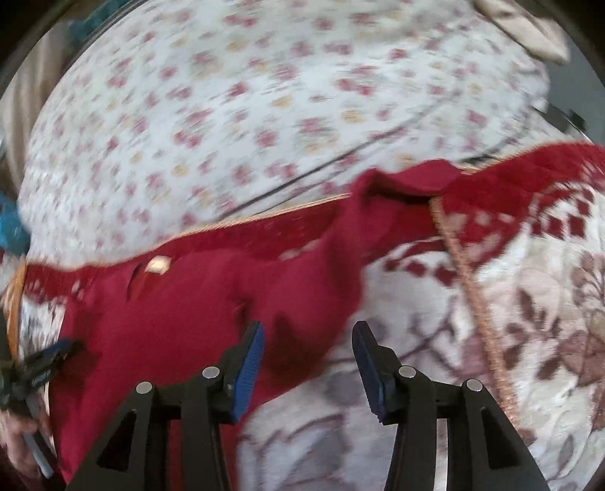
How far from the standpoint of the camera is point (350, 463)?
101 millimetres

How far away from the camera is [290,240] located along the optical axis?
0.947 ft

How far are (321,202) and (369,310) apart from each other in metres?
0.172

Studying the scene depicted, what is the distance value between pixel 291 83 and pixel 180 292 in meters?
0.313

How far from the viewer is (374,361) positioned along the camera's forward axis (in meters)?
0.077

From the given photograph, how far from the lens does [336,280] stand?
0.160m

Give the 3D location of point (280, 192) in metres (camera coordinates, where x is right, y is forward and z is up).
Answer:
(-0.029, 0.312, 0.073)

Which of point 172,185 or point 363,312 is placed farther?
point 172,185

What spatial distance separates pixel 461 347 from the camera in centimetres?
14.6

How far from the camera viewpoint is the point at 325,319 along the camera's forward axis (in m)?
0.145

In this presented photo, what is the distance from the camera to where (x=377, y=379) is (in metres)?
0.068

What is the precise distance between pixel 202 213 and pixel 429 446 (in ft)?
1.189

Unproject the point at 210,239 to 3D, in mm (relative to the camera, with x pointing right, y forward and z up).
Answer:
(-134, 324, 10)

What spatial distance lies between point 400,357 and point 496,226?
0.547 feet

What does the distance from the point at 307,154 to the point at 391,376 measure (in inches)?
10.94

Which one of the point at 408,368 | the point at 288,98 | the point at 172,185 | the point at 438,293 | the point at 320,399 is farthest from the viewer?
the point at 172,185

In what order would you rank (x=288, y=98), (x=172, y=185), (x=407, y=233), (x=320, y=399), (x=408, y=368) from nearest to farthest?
(x=408, y=368) → (x=320, y=399) → (x=407, y=233) → (x=288, y=98) → (x=172, y=185)

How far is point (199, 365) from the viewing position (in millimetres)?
164

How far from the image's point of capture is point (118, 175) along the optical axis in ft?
1.019

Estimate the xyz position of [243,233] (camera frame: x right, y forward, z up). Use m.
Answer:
(-0.082, 0.319, 0.018)

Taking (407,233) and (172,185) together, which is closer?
(407,233)

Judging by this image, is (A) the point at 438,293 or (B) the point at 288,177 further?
(B) the point at 288,177
